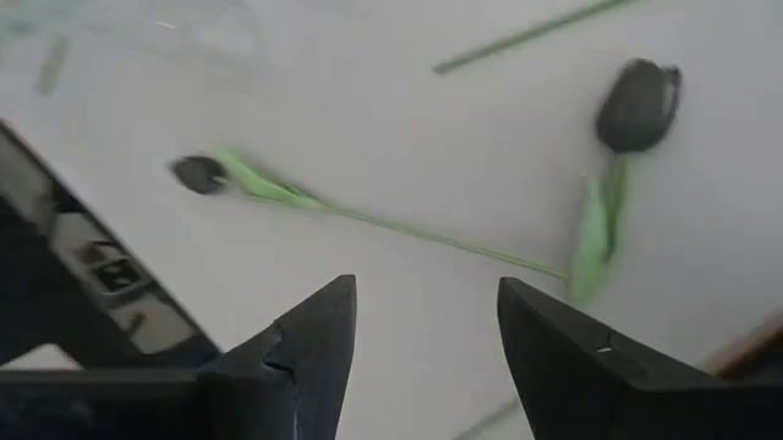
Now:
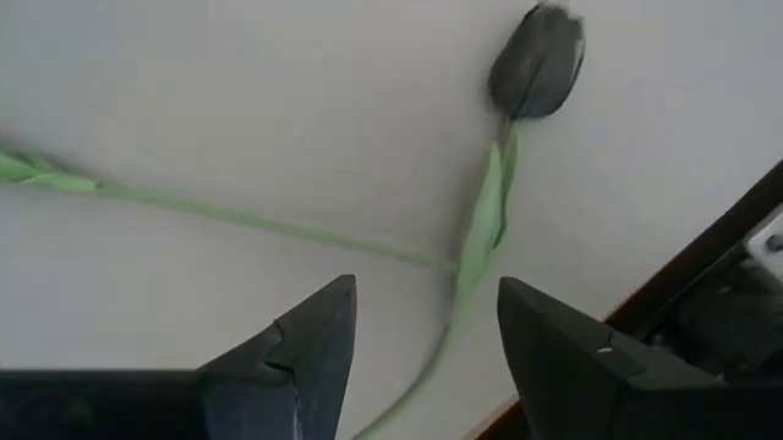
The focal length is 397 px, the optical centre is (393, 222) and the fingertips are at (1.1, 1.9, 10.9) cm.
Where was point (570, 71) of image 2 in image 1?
[661, 112]
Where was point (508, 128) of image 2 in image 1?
[614, 161]
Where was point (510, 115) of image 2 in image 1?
[615, 150]
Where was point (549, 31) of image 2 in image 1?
[639, 80]
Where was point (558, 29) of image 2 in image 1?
[647, 79]
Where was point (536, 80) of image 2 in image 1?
[630, 120]
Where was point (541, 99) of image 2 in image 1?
[637, 137]
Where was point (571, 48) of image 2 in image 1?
[660, 93]
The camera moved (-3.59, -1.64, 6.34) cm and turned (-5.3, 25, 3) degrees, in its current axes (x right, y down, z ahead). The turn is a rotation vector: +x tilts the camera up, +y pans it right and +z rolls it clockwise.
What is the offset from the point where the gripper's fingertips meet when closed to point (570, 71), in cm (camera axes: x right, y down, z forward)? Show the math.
Match in image 1: (661, 112)
Lens distortion: small
Without the rotation = (661, 112) rotated by (5.3, -25, -3) degrees = (454, 84)
Disparity in x = 454 - 570 = -116 px
Pixels from centre = 454 - 393 = 61 px
Depth = (focal length × move right - pixels from centre × move ahead) / disparity = (397 × (-3.59) - 61 × 6.34) / (-116) = (-1425.23 - 386.74) / (-116) = -1811.97 / (-116) = 15.6 cm
Right of the camera = (x - centre x) × depth / focal length = (570 - 393) × 15.6 / 397 = 7.0 cm
Down from the camera = (y - centre y) × depth / focal length = (71 - 222) × 15.6 / 397 = -5.9 cm
Offset = (right, down, depth) - fingertips = (7.0, -5.9, 15.6) - (1.1, 1.9, 10.9) = (5.9, -7.8, 4.7) cm
Between the fingers? no
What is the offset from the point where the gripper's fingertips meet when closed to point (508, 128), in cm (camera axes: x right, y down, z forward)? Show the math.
Match in image 1: (614, 161)
Lens distortion: small
Without the rotation = (614, 161) rotated by (5.3, -25, -3) degrees = (420, 126)
Disparity in x = 420 - 508 = -88 px
Pixels from centre = 420 - 393 = 27 px
Depth = (focal length × move right - pixels from centre × move ahead) / disparity = (397 × (-3.59) - 27 × 6.34) / (-88) = (-1425.23 - 171.18) / (-88) = -1596.41 / (-88) = 18.1 cm
Right of the camera = (x - centre x) × depth / focal length = (508 - 393) × 18.1 / 397 = 5.2 cm
Down from the camera = (y - centre y) × depth / focal length = (128 - 222) × 18.1 / 397 = -4.3 cm
Offset = (right, down, depth) - fingertips = (5.2, -4.3, 18.1) - (1.1, 1.9, 10.9) = (4.1, -6.2, 7.2) cm
Between the fingers? no
